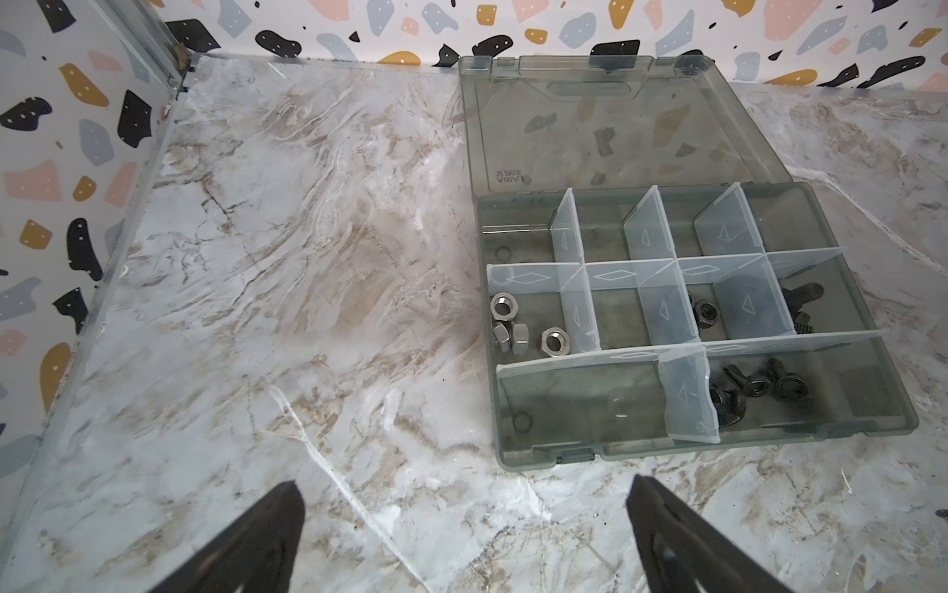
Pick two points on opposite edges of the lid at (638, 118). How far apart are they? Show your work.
Physical size ≈ 32.3 cm
Edges: (466, 126), (747, 113)
Size in pixels = √((747 − 466)² + (126 − 113)²) = 281 px
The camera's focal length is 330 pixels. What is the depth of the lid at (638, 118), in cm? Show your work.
Depth = focal length × physical size ÷ size in pixels = 330 × 32.3 ÷ 281 = 37.9 cm
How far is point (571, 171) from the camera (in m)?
0.346
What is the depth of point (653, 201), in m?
0.274
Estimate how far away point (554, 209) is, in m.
0.299
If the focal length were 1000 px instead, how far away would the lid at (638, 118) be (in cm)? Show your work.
Depth = focal length × physical size ÷ size in pixels = 1000 × 32.3 ÷ 281 = 114.9 cm
